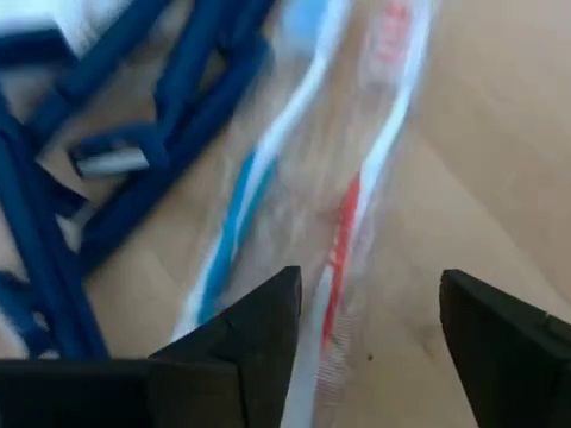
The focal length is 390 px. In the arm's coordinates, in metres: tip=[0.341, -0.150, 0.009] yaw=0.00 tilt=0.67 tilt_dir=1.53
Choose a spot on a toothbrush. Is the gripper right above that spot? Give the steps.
Toothbrush: pixel (269, 152)
Going straight down, the gripper lands at: (364, 285)
Offset right in the picture ≈ -0.030 m
Offset up in the picture ≈ 0.041 m
Picture right, in the arm's axes = (cos(yaw), sin(yaw)) = (cos(0.00), sin(0.00)) = (1.000, 0.000)
Picture up, in the arm's axes = (-sin(yaw), cos(yaw)) = (0.000, 1.000)
Move = offset right × picture right + offset up × picture up = -0.030 × (1.000, 0.000) + 0.041 × (0.000, 1.000) = (-0.030, 0.041) m
Target = tip + move = (0.341, -0.150) + (-0.030, 0.041) = (0.311, -0.109) m
Distance to move = √((-0.030)² + 0.041²) = 0.051 m
Lined up (within 0.02 m)? 0.051 ≥ 0.02, so no
